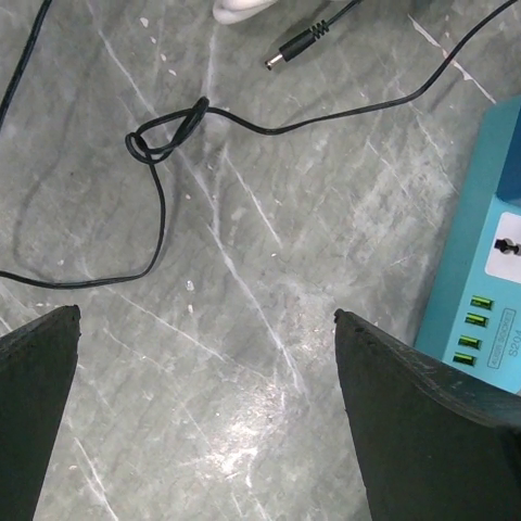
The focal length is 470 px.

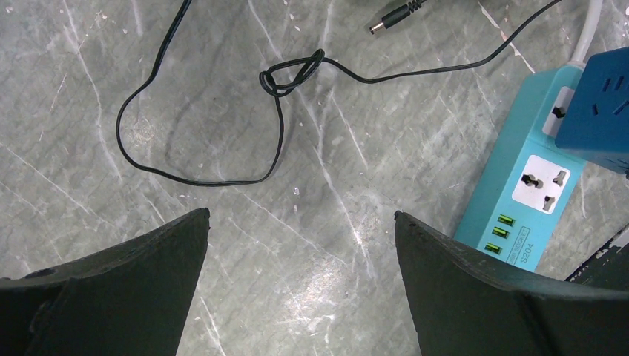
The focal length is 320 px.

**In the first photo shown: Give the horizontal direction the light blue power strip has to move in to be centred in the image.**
left

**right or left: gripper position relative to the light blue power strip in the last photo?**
left

